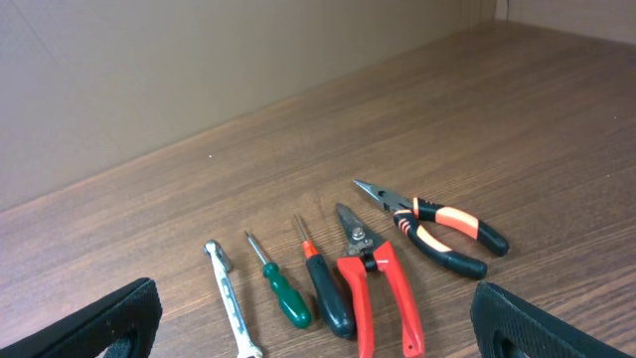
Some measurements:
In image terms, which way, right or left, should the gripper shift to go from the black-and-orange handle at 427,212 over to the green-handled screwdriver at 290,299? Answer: Left
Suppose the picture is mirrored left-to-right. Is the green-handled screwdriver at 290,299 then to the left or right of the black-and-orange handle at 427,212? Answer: Right
